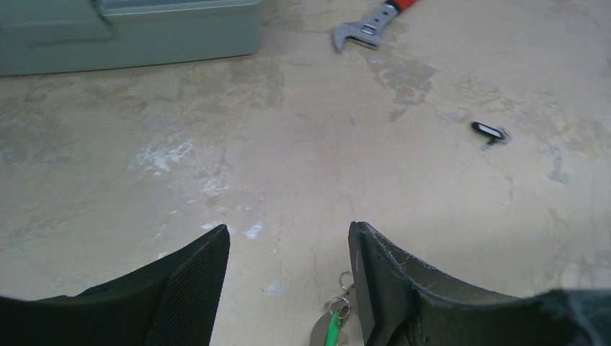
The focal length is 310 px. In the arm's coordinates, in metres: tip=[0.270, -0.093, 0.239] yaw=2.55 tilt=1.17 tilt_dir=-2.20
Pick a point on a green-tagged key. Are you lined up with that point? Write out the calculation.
Green-tagged key: pixel (336, 322)
Where the gripper would land, going straight down: (284, 258)
Gap right in the image ≈ 0.059 m
Gap up in the image ≈ -0.070 m
Image right, in the arm's axes = (cos(yaw), sin(yaw)) = (cos(2.55), sin(2.55)) = (-0.830, 0.558)
Image up, in the arm's axes = (-sin(yaw), cos(yaw)) = (-0.558, -0.830)
Move = gap right × image right + gap up × image up = 0.059 × (-0.830, 0.558) + (-0.070) × (-0.558, -0.830) = (-0.010, 0.091) m
Target = tip + move = (0.270, -0.093) + (-0.010, 0.091) = (0.260, -0.002) m
Distance to move = √((-0.010)² + 0.091²) = 0.092 m
Lined up (within 0.02 m)? 0.092 ≥ 0.02, so no
